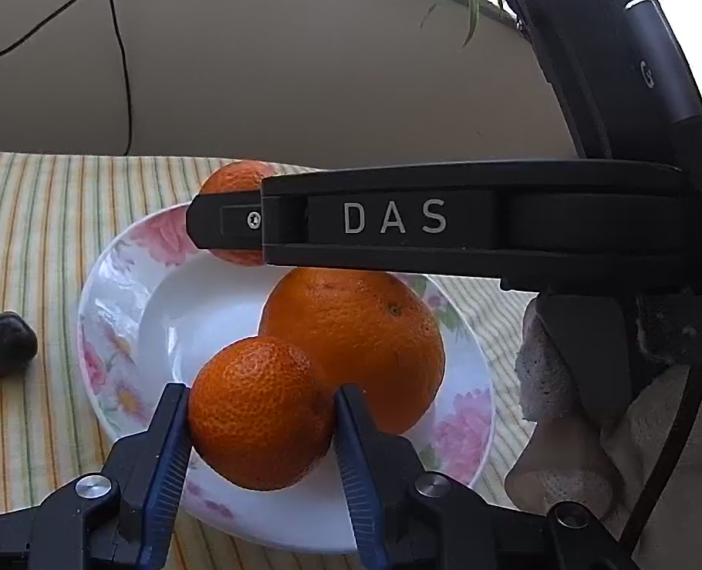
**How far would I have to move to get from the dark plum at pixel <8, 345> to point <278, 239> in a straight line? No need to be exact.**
12cm

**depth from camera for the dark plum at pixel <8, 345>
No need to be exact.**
14cm

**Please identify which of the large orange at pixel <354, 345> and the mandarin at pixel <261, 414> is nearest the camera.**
the mandarin

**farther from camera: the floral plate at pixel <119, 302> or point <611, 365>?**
the floral plate at pixel <119, 302>

